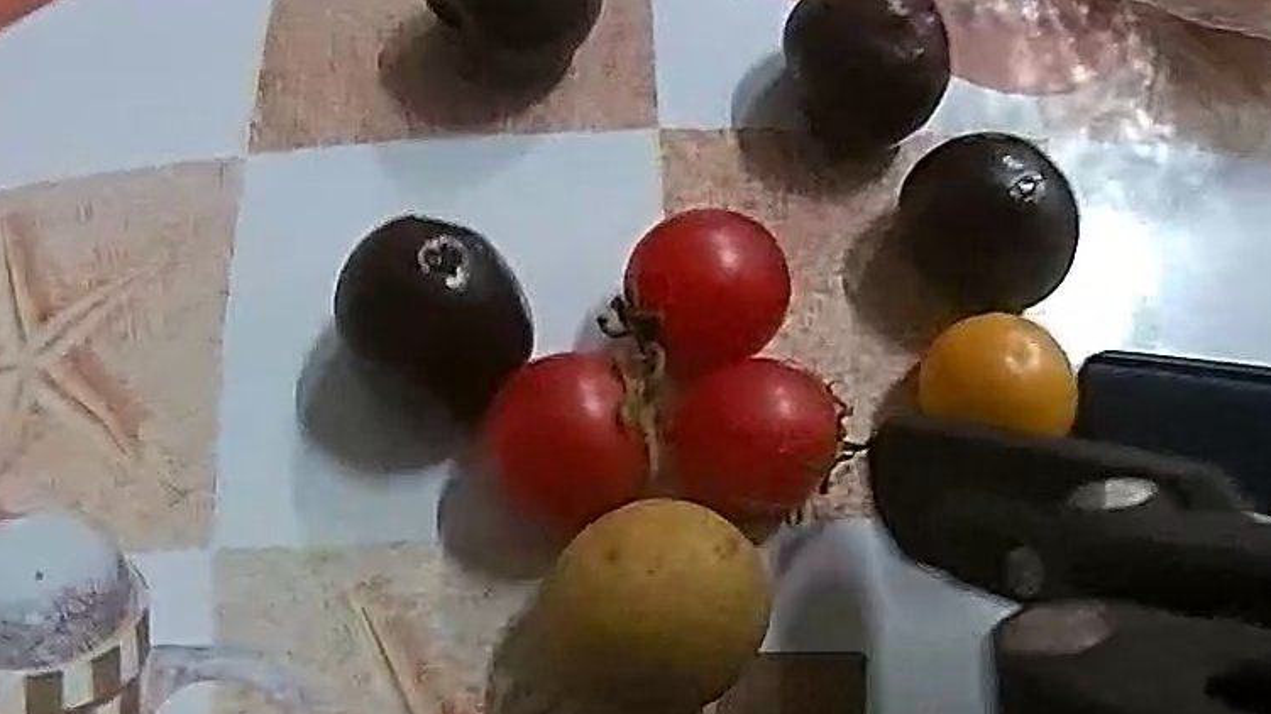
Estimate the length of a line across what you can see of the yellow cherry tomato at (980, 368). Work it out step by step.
Physical size ≈ 2.2 cm
Opposite edges: (921, 357), (1079, 388)
Size in the image = √((1079 − 921)² + (388 − 357)²) = 161 px
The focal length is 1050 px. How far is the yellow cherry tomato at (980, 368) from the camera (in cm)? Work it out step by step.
Distance from the camera = focal length × physical size ÷ size in the image = 1050 × 2.2 ÷ 161 = 14.3 cm
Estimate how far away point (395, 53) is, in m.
0.156
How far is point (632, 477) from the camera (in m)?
0.126
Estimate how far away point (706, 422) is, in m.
0.131
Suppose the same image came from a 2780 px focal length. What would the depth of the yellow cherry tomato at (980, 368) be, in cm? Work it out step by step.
Distance from the camera = focal length × physical size ÷ size in the image = 2780 × 2.2 ÷ 161 = 38.0 cm
